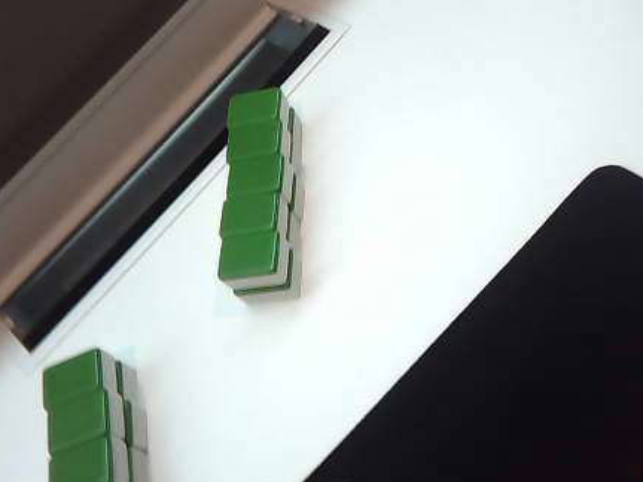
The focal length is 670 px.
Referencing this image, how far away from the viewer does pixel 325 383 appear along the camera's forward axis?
44.6cm

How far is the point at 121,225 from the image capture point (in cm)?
58.5

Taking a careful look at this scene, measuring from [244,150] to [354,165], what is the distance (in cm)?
8.5

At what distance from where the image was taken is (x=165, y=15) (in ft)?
2.064

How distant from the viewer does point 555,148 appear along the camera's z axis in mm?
471

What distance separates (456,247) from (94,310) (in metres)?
0.291

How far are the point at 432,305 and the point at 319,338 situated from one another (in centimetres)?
8.1

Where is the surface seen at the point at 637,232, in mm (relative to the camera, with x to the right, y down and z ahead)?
(199, -5, 417)

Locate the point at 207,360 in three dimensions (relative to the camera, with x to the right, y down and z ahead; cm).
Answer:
(-8.1, 8.6, 48.7)

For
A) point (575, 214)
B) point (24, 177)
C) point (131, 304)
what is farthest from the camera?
point (24, 177)

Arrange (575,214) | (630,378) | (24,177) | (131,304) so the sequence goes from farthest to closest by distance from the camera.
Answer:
(24,177) > (131,304) > (575,214) > (630,378)

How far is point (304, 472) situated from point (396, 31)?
0.369 metres

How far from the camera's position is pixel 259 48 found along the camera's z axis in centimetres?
63.2

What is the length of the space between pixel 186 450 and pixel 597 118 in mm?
365

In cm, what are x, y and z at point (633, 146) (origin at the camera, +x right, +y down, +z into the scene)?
(21.1, -6.4, 45.0)

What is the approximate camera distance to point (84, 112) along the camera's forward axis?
584mm

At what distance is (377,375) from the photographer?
1.428 ft

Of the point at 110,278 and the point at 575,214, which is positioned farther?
the point at 110,278

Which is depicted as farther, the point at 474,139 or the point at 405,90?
the point at 405,90

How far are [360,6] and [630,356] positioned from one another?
38.7cm

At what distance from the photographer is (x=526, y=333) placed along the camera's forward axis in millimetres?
410

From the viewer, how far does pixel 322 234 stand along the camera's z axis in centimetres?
50.6

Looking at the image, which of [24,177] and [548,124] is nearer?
[548,124]
